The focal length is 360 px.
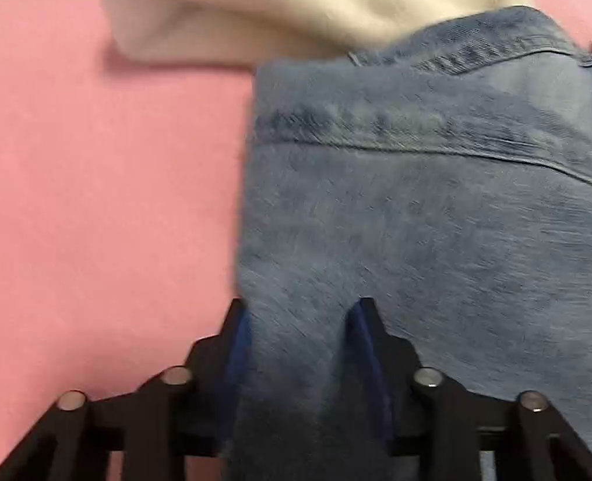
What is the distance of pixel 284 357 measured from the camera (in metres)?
0.114

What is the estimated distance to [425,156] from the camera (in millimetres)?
128

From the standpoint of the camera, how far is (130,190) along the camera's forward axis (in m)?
0.135

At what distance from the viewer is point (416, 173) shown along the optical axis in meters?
0.127

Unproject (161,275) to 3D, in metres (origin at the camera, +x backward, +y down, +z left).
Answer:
(-0.122, 0.013, 0.048)

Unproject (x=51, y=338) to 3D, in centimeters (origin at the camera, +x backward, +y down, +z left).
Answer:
(-11.0, 3.9, 9.3)

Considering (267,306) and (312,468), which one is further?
(267,306)

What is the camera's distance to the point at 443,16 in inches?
5.43

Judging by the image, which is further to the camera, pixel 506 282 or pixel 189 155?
pixel 189 155

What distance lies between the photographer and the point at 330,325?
11.9 centimetres

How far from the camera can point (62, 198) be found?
133mm

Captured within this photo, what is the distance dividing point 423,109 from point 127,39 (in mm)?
153

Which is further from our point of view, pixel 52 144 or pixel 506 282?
pixel 52 144

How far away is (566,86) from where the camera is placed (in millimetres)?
121

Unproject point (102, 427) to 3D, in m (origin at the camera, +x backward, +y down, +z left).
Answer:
(-0.063, 0.042, 0.042)

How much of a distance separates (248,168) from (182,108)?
5.0cm

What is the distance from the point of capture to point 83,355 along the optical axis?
0.109m

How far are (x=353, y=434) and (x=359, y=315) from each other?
0.040 meters

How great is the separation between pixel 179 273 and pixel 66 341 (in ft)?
0.174

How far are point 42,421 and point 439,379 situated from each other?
0.091 meters

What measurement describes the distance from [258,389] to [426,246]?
0.076 m
